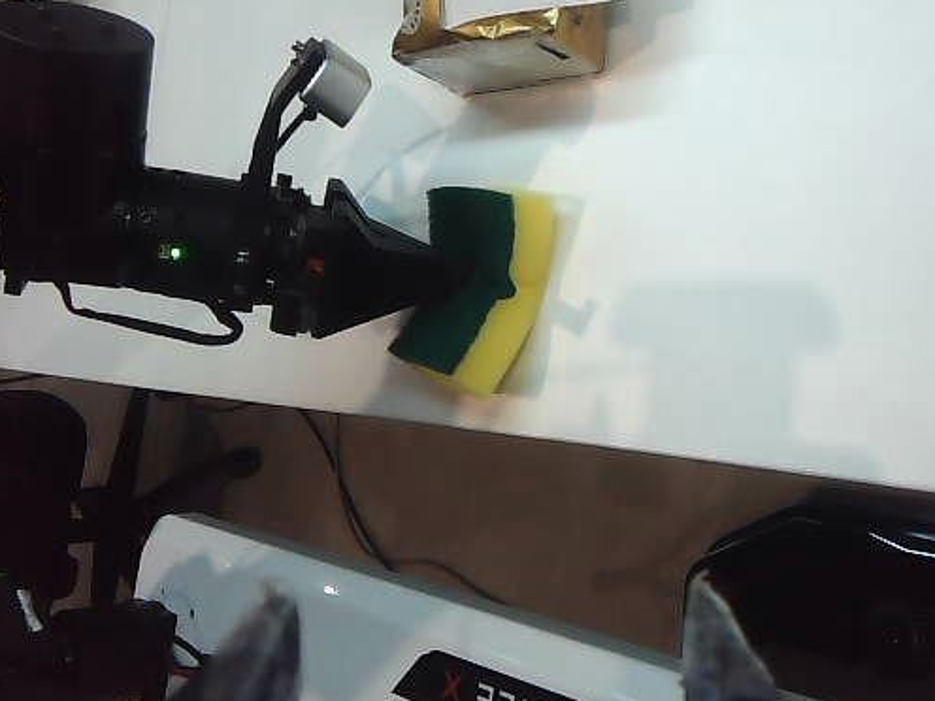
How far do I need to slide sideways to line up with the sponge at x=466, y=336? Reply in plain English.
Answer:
I'd say 0.050 meters left.
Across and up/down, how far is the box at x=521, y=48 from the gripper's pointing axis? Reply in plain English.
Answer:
You'd move 0.023 meters left and 0.040 meters down.
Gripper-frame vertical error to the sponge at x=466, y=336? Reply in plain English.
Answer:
You'd move 0.166 meters down.
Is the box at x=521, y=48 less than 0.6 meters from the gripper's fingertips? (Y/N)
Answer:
Y
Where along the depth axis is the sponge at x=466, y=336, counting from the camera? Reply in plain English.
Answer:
Roughly 0.415 meters from the viewpoint.
